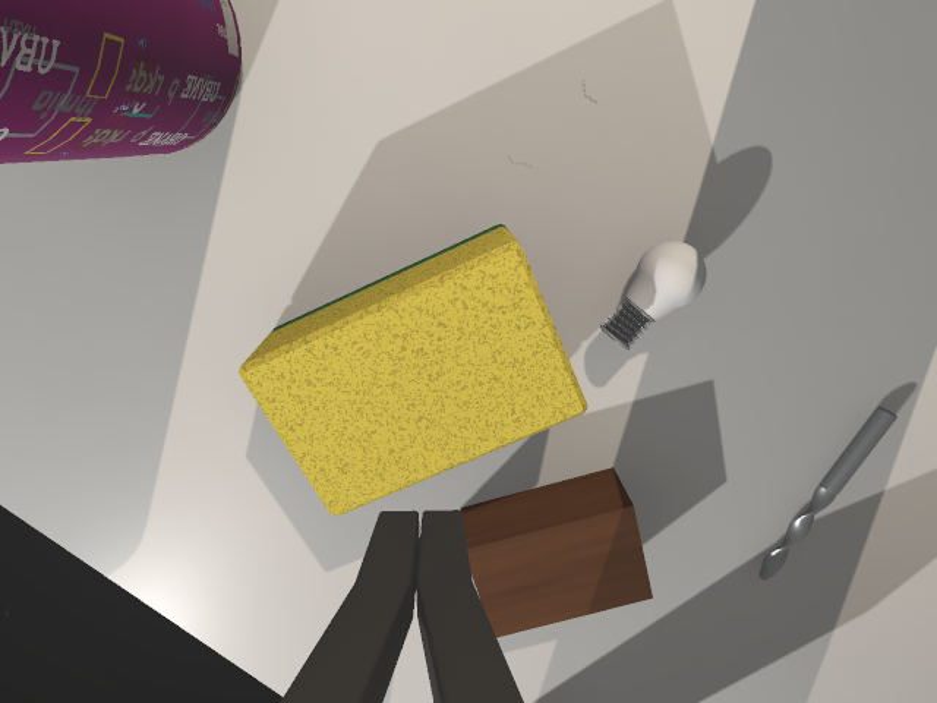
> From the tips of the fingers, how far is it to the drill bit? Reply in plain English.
I estimate 190 mm.
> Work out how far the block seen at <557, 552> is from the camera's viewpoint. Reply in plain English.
It's about 216 mm away.
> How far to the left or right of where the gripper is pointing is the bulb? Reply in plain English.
Roughly 75 mm right.
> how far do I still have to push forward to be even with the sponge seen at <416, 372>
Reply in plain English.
47 mm or so.
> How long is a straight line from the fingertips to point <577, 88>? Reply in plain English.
144 mm, roughly.
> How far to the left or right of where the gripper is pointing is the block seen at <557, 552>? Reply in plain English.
Just about 46 mm right.
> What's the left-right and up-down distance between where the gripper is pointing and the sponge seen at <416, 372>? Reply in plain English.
Translate 4 mm left and 22 mm up.
